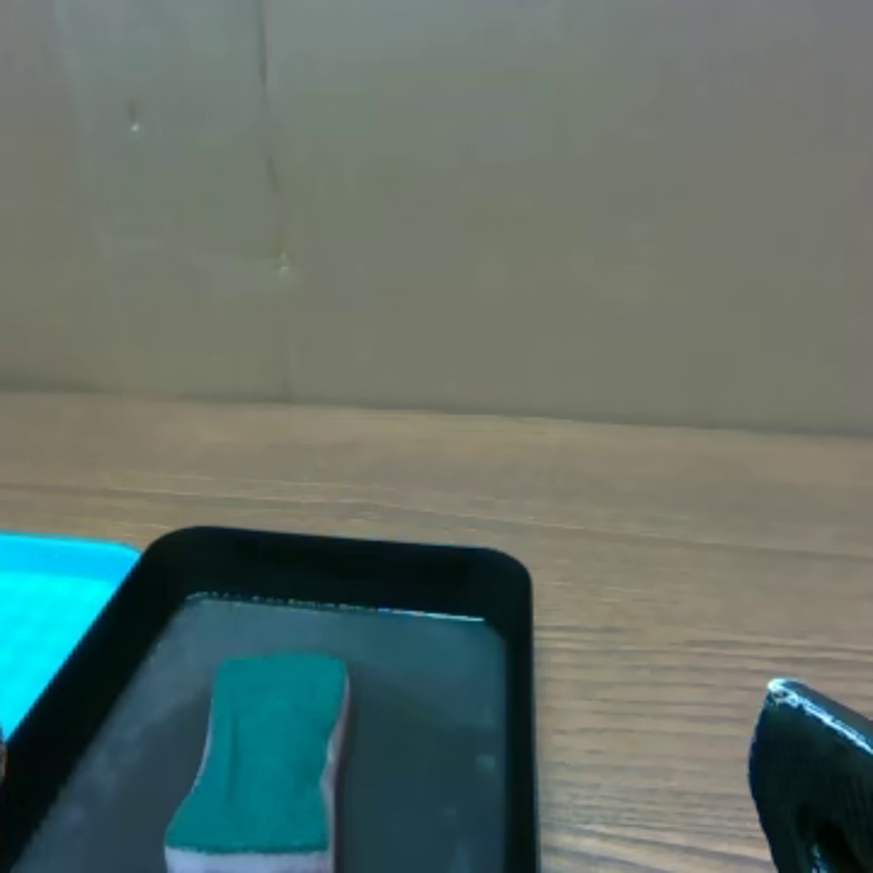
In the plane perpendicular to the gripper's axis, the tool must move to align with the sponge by 4 cm to the left and 16 cm down.
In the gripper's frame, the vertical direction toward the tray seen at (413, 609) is down.
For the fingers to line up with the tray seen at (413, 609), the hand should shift 2 cm to the right.
